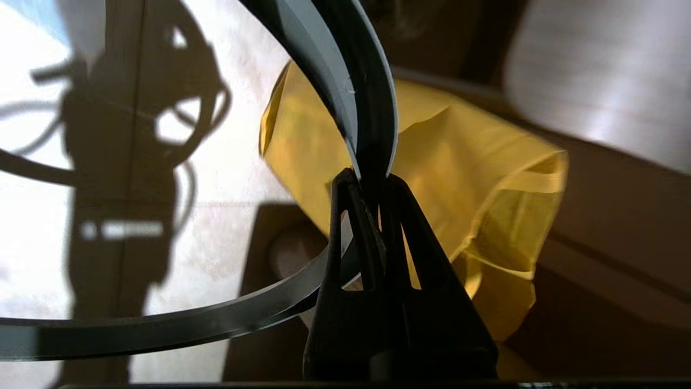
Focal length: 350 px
The camera is separated from point [127, 265] by 47 centimetres.
The z-distance from the camera to point [429, 125] is 29 centimetres.
Seen from the camera, point [96, 51] lies at a depth of 37 centimetres.
Of point [550, 273] and point [437, 98], the more remote from the camera is point [550, 273].
